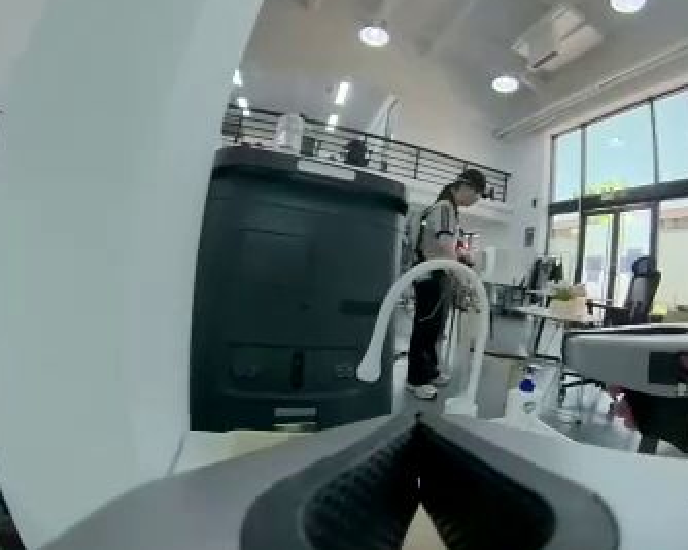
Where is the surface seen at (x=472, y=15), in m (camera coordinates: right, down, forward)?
(1.904, -4.251, 3.792)

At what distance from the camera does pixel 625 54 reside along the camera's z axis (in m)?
2.835

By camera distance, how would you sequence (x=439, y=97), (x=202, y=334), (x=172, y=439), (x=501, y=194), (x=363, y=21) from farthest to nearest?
(x=501, y=194)
(x=439, y=97)
(x=363, y=21)
(x=202, y=334)
(x=172, y=439)

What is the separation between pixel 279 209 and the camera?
683mm

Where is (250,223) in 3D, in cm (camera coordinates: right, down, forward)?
(-20.5, -11.0, 67.5)

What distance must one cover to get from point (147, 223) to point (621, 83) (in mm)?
6218

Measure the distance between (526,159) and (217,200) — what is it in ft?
22.190

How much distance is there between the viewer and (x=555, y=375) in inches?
89.27

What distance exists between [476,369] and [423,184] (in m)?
5.688

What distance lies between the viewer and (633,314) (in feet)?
5.213

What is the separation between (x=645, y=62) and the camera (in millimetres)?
2555

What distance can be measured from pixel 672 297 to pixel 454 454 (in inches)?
209.52

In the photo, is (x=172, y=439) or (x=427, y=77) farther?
(x=427, y=77)

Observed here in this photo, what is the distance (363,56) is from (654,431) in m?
6.290

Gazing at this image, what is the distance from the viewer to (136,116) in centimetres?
26.8

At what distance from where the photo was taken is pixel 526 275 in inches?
216.76

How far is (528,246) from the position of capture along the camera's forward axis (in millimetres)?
5567

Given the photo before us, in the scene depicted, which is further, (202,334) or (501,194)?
(501,194)

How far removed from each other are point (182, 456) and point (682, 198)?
5633 mm

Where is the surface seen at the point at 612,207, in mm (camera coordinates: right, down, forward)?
(4400, -1111, 3872)

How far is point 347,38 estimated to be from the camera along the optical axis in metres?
4.763

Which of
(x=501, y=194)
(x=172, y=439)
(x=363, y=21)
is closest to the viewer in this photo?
(x=172, y=439)

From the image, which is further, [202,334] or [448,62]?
[448,62]
